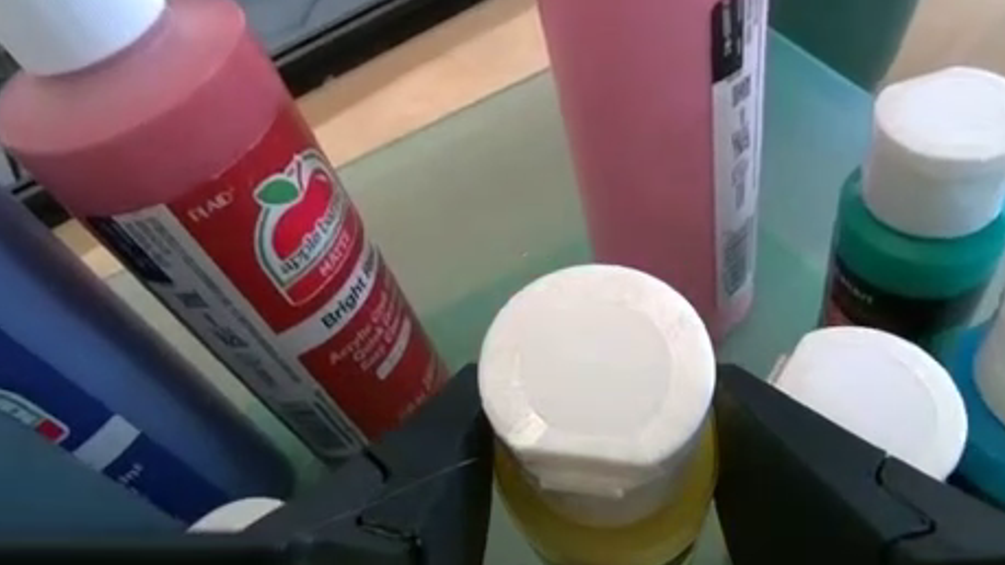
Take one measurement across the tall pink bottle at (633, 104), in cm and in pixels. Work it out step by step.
Real size ≈ 4.5 cm
Edge pixels: (561, 104), (760, 104)
Size in pixels = 760 - 561 = 199 px
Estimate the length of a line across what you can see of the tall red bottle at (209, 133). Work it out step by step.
Real size ≈ 4.6 cm
Edge pixels: (99, 237), (276, 72)
Size in pixels = sqrt((276 - 99)^2 + (237 - 72)^2) = 242 px
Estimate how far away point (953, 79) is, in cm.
13.4
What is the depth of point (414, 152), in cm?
31.4
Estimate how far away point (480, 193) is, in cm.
28.8
